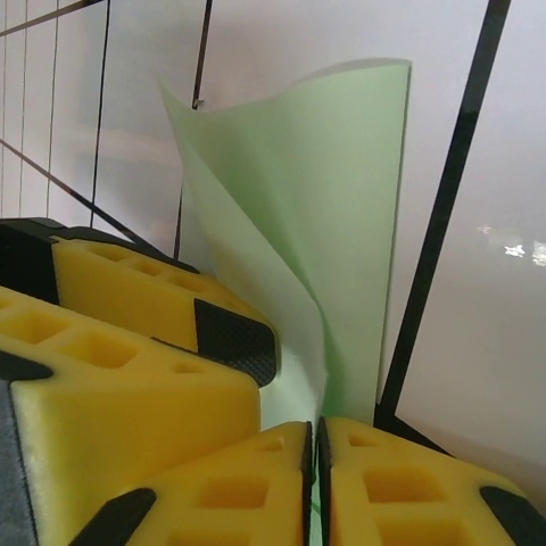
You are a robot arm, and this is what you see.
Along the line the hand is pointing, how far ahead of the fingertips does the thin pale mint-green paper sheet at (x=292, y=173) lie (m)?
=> 0.042 m from the fingertips.
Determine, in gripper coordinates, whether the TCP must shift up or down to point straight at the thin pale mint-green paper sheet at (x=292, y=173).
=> The gripper should go up.
